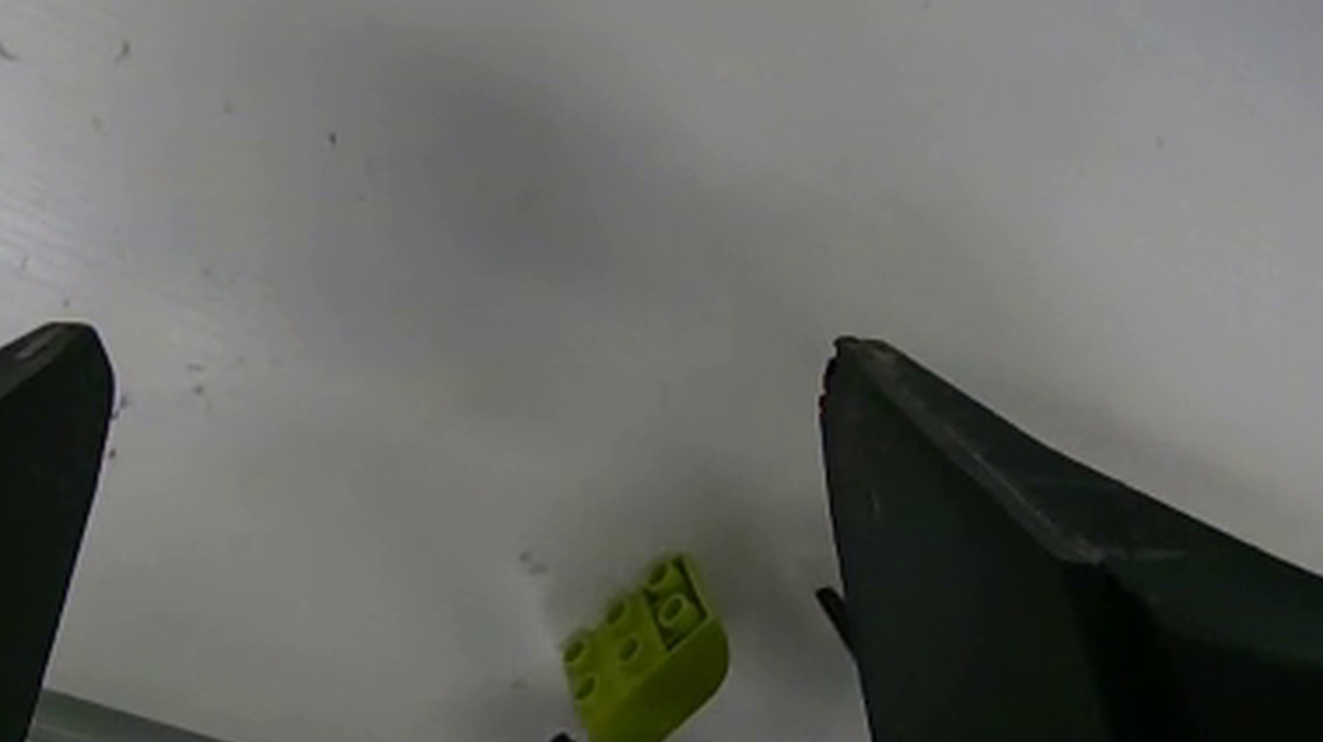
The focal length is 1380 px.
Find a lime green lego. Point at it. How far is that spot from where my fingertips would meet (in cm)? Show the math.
Where the fingertips would meet: pixel (447, 362), depth ≈ 14.9 cm
Lime green lego: pixel (649, 666), depth ≈ 36.0 cm
Ahead = object depth − fingertip depth = 36.0 − 14.9 = 21.1 cm
Right of the fingertips ≈ 4.4 cm
Down from the fingertips ≈ 10.3 cm
Straight-line distance = √(ahead² + right² + down²) = √(21.1² + 4.4² + 10.3²) = 23.9 cm
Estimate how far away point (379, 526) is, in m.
0.363
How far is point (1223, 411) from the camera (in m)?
0.388
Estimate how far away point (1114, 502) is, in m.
0.096
